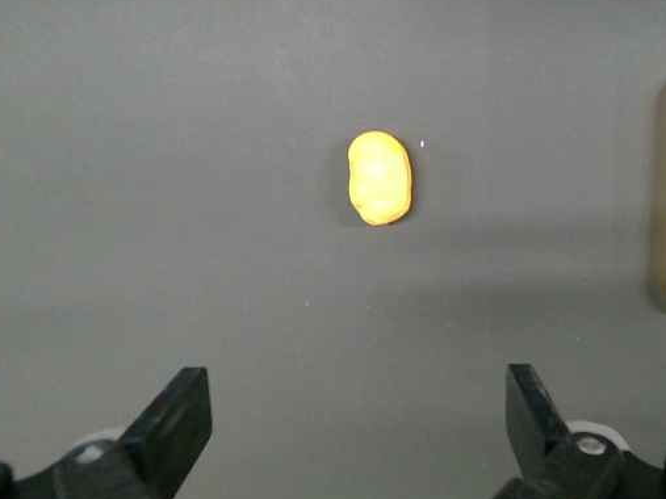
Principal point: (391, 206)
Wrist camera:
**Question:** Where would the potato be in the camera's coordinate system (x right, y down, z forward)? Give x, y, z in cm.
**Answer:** (-1.0, -2.8, 49.6)

